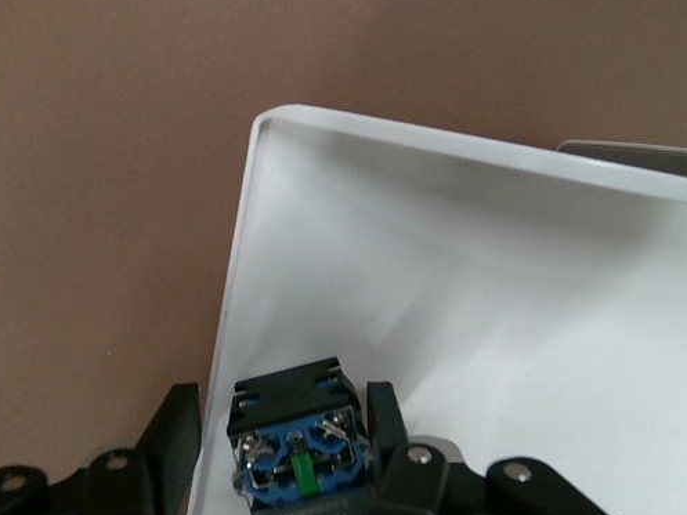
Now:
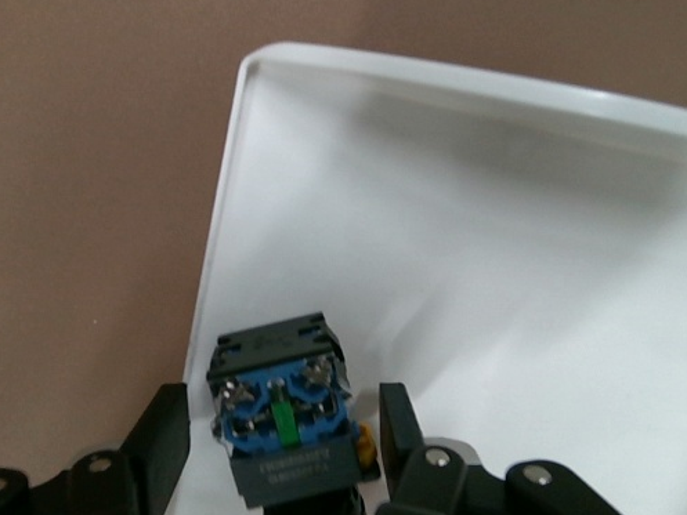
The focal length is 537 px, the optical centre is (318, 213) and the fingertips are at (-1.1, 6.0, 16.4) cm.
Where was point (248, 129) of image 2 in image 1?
[261, 180]
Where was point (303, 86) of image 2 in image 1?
[311, 139]
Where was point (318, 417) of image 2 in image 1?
[336, 468]
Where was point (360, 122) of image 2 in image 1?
[363, 171]
